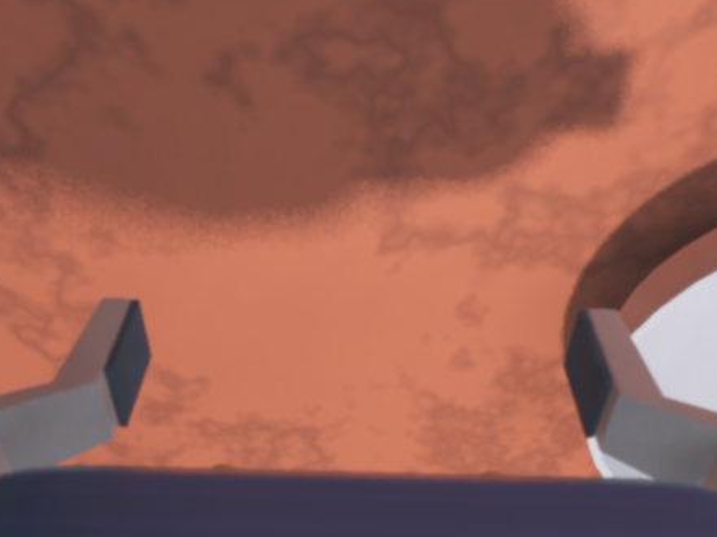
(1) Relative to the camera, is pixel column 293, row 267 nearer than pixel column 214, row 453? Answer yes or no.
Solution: Yes.
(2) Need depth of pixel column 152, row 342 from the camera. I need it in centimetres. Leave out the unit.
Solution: 28.7
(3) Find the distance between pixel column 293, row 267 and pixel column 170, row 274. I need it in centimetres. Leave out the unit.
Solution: 4.7
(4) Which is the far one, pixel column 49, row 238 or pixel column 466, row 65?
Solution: pixel column 49, row 238
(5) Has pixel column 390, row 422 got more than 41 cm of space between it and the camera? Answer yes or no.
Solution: No.
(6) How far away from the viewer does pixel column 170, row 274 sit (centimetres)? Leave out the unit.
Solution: 26.5
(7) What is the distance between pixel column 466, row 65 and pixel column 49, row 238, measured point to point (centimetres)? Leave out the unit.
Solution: 16.0
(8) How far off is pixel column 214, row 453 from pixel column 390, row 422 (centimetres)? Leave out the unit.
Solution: 8.6
